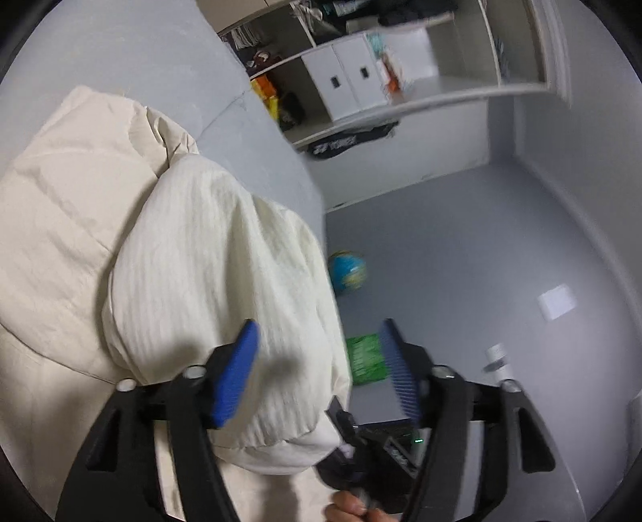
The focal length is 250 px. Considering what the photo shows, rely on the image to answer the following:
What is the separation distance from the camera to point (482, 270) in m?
1.57

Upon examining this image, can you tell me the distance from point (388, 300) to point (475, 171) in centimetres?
171.7

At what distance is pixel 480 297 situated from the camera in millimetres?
1465

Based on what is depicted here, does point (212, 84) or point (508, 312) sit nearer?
point (212, 84)

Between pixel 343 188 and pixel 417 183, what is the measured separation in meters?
0.79

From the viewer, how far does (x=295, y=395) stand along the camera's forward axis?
0.14 meters

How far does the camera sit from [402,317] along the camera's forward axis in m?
1.67

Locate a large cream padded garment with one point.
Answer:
(193, 261)

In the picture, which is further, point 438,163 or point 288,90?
point 438,163

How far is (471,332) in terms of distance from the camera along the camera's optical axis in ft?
4.45

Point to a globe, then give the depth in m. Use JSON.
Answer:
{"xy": [347, 271], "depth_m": 1.637}

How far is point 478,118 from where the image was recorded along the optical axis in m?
1.67

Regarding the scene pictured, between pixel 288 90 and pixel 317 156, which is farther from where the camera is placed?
pixel 317 156

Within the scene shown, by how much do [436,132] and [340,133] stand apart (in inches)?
35.31

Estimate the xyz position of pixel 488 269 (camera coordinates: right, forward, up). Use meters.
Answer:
(1.257, 1.547, -0.046)

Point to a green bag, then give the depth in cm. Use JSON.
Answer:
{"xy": [365, 357], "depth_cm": 140.5}

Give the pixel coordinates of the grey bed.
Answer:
(120,48)

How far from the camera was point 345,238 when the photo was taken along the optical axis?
7.673ft

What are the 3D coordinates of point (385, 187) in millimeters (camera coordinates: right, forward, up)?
(663, 2410, 778)

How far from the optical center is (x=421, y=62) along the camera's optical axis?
1.35 metres

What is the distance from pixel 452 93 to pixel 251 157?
1424 millimetres
